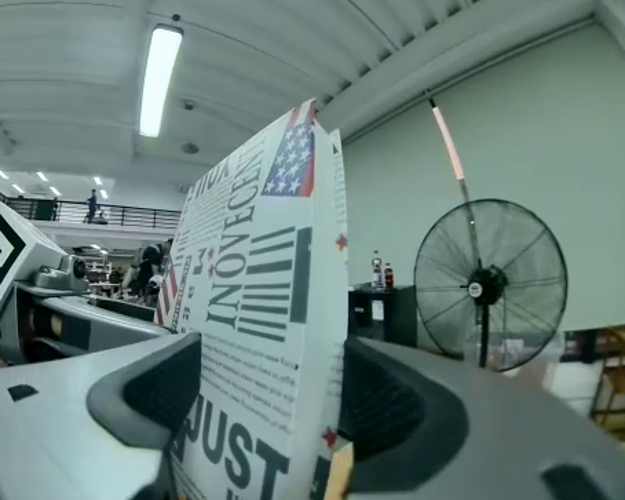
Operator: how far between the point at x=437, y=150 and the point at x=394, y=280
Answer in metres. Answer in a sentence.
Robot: In the real scene, the point at x=437, y=150 and the point at x=394, y=280 are separated by 1.083 m, point to point.
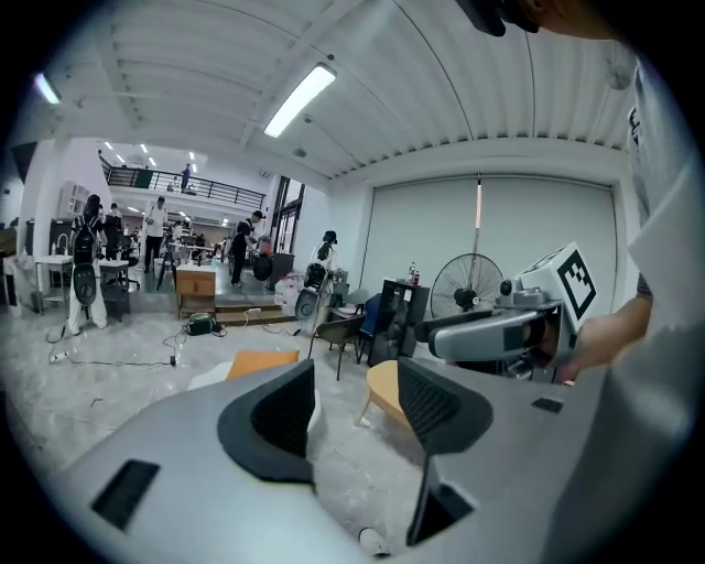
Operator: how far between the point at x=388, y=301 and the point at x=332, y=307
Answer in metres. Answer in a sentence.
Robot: In the real scene, the point at x=388, y=301 and the point at x=332, y=307 are separated by 1.052 m, point to point.
